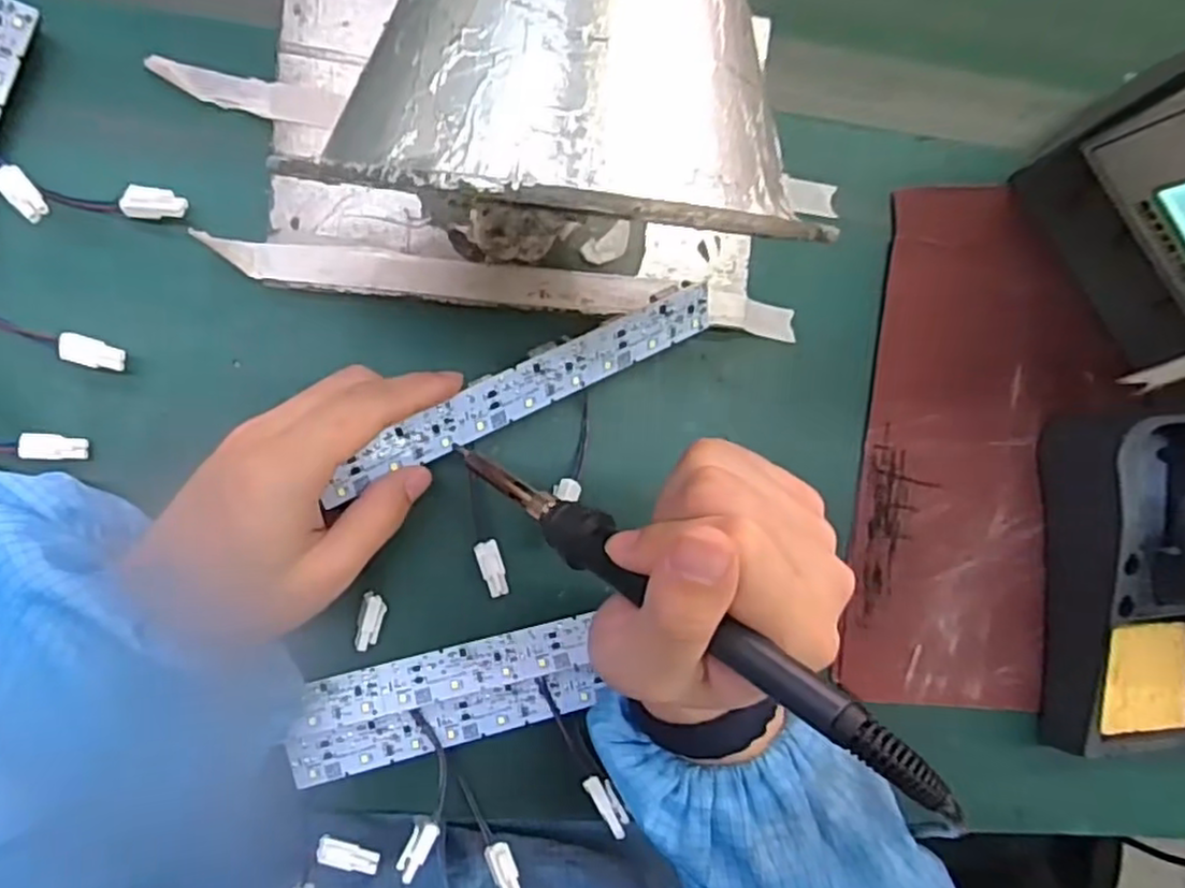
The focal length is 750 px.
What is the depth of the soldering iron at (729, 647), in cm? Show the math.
Edge pixels: (456, 446), (962, 820)
True span parallel to the image plane: about 20.7 cm
Span in pixels = sqrt((962 - 456)^2 + (820 - 446)^2) = 629 px
Depth = focal length * true span / span in pixels = 750 * 20.7 / 629 = 24.7 cm
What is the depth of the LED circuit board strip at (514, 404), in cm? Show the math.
Edge pixels: (327, 486), (710, 300)
True span parallel to the image plane: about 18.1 cm
Span in pixels = sqrt((710 - 327)^2 + (486 - 300)^2) = 426 px
Depth = focal length * true span / span in pixels = 750 * 18.1 / 426 = 31.9 cm
